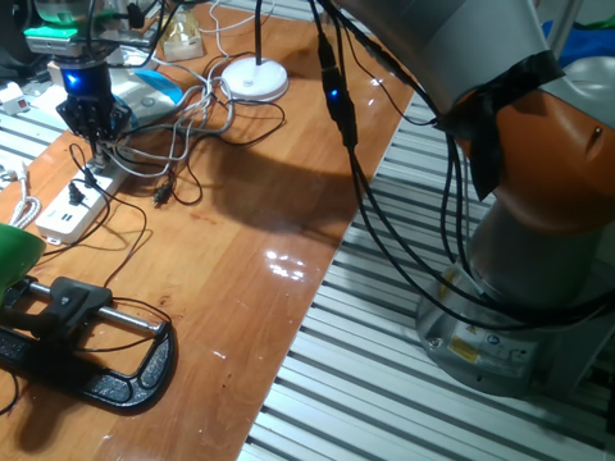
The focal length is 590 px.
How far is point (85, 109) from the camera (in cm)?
97.8
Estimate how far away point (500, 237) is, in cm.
68.0
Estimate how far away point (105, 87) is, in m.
0.945
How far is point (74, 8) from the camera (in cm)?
84.5
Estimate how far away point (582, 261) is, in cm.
65.0
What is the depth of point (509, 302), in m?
0.675
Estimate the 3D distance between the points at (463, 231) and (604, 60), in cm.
24.7
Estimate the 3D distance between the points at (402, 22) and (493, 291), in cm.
32.6
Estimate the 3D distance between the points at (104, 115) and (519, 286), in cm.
67.1
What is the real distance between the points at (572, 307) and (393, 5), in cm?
39.4
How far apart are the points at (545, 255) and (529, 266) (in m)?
0.021
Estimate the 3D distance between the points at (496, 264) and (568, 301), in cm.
8.5
